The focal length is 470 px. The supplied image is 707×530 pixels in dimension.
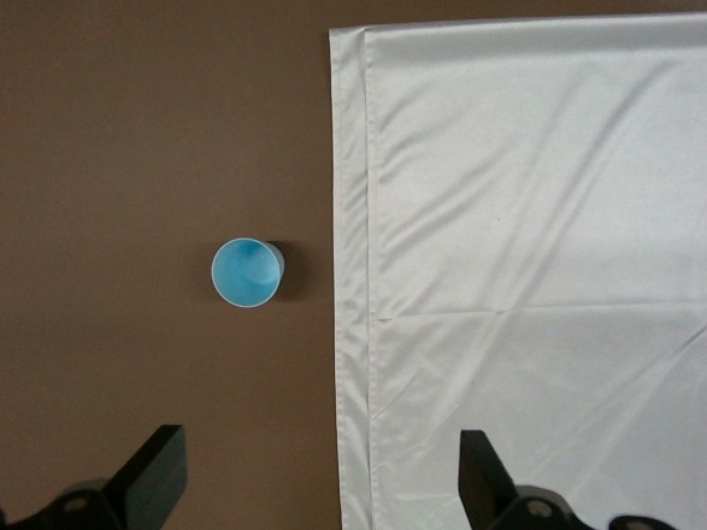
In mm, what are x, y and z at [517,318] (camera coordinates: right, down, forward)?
(207, 68, 586)

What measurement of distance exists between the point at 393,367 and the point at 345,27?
0.42 meters

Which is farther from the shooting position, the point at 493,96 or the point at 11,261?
the point at 11,261

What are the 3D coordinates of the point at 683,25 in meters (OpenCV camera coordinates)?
(0.377, -0.273, 0.535)

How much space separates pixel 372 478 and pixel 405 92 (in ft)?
1.63

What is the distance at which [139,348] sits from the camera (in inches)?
23.99

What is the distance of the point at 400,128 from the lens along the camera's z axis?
1.851 feet

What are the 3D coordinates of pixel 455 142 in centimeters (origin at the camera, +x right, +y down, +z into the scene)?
(12.3, -14.7, 56.4)

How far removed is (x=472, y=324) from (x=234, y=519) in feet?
1.38

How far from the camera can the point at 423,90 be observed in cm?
55.8

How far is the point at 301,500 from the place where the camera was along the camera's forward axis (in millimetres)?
627

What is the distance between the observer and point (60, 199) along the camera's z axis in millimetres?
590

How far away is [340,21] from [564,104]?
28.3cm

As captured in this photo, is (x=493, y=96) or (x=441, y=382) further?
(x=441, y=382)

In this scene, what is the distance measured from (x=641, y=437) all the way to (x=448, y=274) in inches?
13.14

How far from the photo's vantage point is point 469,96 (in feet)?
1.83

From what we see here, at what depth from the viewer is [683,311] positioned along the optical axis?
22.70 inches

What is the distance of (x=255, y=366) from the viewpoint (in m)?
0.61

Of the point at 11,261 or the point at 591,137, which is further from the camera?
the point at 11,261

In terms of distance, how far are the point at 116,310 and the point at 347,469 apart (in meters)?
0.37

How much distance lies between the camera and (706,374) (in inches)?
23.01
